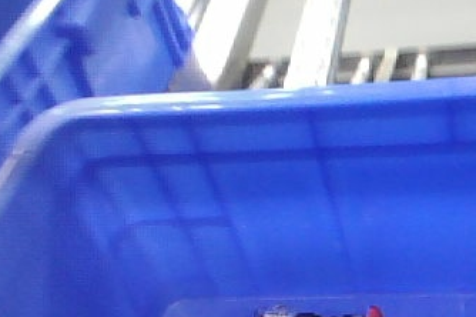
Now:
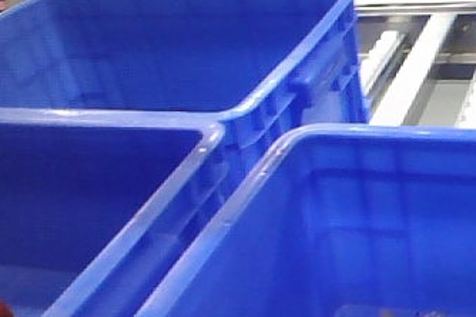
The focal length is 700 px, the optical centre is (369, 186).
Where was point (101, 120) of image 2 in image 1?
out of view
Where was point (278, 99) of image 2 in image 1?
[38, 55]
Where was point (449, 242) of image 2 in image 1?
[280, 222]
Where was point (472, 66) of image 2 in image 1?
out of view
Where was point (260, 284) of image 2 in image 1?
out of view
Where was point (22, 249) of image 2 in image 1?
out of view
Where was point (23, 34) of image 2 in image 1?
out of view
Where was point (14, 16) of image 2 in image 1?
out of view
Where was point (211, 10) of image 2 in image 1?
out of view
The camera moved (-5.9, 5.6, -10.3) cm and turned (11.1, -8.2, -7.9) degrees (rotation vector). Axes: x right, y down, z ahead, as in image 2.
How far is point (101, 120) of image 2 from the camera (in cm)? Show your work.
Same point in image 1: out of view, so can't triangulate
Depth by eye: about 54.0 cm
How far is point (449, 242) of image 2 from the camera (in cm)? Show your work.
Same point in image 1: (280, 222)
Lens distortion: small
With the camera's turn undone = (280, 222) rotated by (-11.1, 8.2, 7.9) degrees = (366, 354)
Parallax in y = 354 - 242 = 112 px
Pixels from centre = 354 - 186 = 168 px
Depth = (focal length * move down - pixels from centre * move ahead) / parallax = (700 * 5.6 - 168 * (-10.3)) / 112 = (3920 - (-1730.4)) / 112 = 5650.4 / 112 = 50.4 cm
